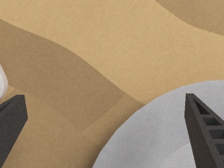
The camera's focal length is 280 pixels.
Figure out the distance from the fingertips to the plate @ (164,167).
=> 0.064 meters
